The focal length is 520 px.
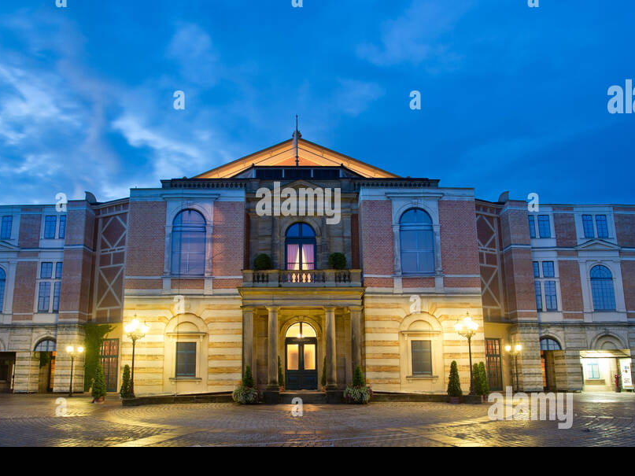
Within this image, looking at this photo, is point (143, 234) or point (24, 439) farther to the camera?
point (143, 234)

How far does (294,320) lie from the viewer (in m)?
28.1

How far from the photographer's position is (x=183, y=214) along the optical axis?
28.4 m

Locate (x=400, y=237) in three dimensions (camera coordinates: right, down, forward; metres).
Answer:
(4.58, -0.05, 29.01)

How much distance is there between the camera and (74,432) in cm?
1296

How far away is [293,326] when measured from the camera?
92.8 ft

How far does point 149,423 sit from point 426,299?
16.8m

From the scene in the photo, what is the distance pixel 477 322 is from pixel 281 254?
36.1 feet

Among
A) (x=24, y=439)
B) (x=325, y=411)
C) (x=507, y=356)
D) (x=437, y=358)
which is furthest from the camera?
(x=507, y=356)

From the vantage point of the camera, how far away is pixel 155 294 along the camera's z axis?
27095 millimetres

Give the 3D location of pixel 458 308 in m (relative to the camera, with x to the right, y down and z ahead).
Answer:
(7.49, 3.77, 28.14)

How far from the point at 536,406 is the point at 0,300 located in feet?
110

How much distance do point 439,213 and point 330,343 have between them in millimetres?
9812

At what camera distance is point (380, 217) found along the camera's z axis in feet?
94.6

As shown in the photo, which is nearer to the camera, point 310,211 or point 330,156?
point 310,211

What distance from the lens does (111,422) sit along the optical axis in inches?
615

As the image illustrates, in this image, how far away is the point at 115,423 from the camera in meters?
15.2

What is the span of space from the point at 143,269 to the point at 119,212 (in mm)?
9489

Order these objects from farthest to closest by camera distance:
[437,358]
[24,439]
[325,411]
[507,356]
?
[507,356], [437,358], [325,411], [24,439]

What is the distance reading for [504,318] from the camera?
3545 cm

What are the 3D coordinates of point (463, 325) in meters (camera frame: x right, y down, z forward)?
(7.02, 4.20, 25.38)

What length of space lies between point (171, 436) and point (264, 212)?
693 inches

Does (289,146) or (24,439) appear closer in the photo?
(24,439)
